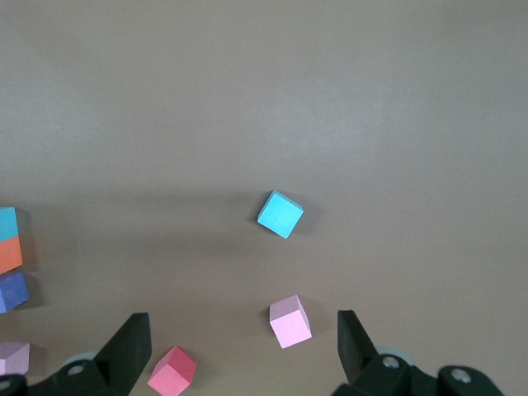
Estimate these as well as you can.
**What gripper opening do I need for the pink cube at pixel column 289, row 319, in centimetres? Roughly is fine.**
6 centimetres

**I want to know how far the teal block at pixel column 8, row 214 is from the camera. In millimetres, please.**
601 millimetres

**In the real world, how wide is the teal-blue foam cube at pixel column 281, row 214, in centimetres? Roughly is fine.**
6 centimetres

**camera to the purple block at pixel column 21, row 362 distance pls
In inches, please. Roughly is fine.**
25 inches

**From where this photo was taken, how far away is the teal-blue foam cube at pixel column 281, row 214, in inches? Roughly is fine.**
22 inches

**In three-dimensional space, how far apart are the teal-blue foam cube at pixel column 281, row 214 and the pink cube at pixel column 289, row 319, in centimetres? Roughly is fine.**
19 centimetres

